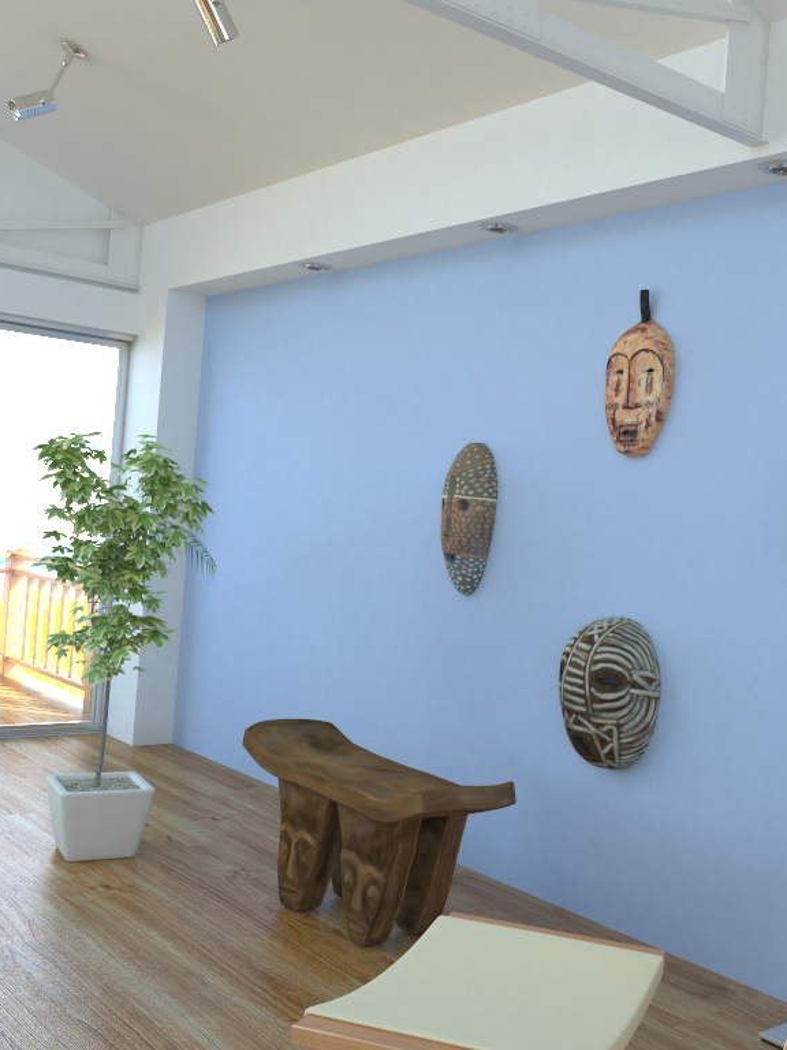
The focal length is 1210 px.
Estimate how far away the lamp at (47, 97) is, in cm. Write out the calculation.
Edge pixels: (82, 50), (17, 120)
Real span ≈ 36.2 cm
Apparent span = √((82 - 17)² + (120 - 50)²) = 96 px
Depth = focal length · real span / apparent span = 1210 · 36.2 / 96 = 456.3 cm
